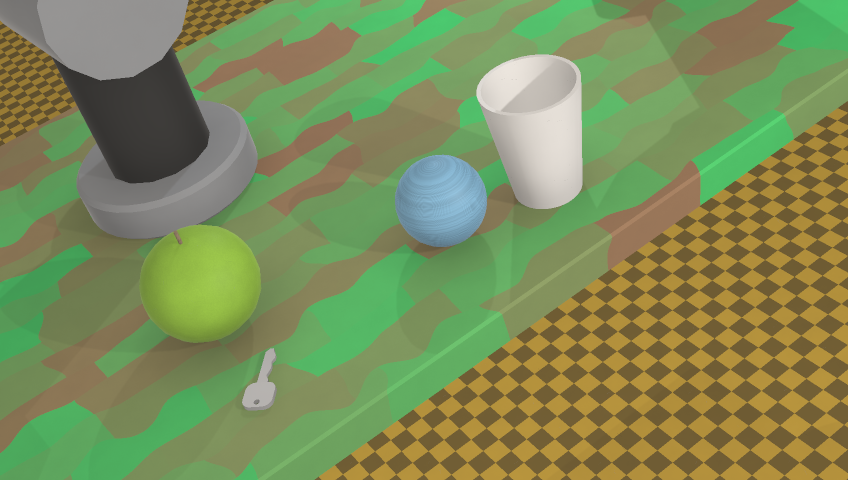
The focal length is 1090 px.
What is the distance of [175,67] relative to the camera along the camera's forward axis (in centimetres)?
82.8

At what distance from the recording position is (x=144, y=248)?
33.29 inches

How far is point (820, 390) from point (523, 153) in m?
1.15

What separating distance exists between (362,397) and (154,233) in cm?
25.8

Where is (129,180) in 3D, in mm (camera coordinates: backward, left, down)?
(-851, 230, -46)

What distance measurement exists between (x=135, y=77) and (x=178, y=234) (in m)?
0.15

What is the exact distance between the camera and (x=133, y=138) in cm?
82.1

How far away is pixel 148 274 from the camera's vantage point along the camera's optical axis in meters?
0.71

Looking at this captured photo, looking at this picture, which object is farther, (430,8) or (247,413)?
(430,8)

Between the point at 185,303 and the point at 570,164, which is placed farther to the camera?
the point at 570,164

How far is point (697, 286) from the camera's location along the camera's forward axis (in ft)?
6.31

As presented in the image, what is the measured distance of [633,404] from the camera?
1.76 m

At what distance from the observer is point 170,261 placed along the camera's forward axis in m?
0.71

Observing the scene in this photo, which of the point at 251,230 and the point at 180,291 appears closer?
the point at 180,291

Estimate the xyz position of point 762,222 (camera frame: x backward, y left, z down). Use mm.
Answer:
(-2005, -622, -32)

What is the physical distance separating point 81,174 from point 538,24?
0.41m

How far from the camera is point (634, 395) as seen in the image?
1775mm
